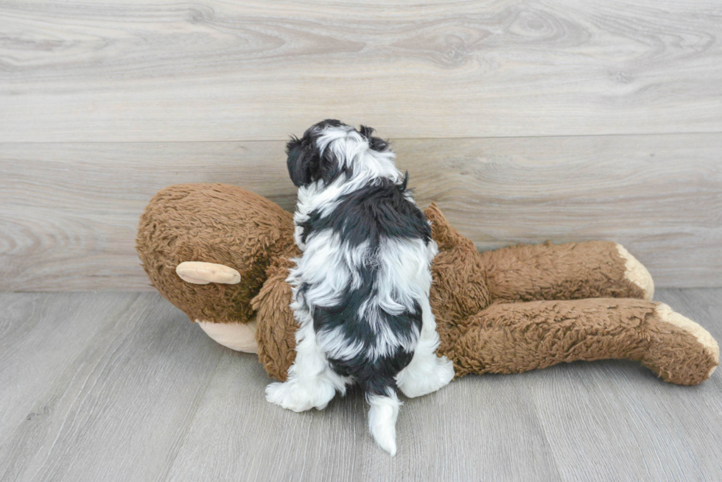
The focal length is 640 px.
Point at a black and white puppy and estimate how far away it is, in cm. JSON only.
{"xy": [360, 279], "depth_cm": 54.2}
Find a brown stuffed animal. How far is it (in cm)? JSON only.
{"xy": [468, 290], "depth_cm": 64.0}
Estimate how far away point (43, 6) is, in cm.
66.5
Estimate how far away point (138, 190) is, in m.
0.735
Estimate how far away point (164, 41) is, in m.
0.667
